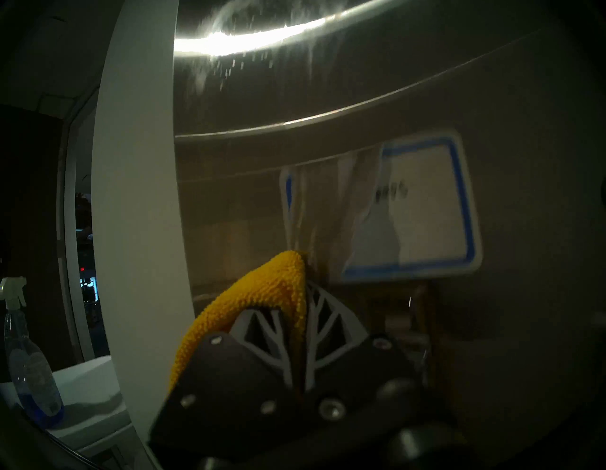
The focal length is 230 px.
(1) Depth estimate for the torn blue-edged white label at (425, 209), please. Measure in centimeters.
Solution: About 8.3 centimeters
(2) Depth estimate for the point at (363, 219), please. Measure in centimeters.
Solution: About 9.2 centimeters
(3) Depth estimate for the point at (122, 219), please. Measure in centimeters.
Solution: About 25.6 centimeters
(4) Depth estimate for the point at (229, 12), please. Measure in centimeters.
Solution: About 12.5 centimeters
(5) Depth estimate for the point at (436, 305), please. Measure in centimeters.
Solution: About 8.2 centimeters
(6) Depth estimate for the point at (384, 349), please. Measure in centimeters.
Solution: About 6.9 centimeters
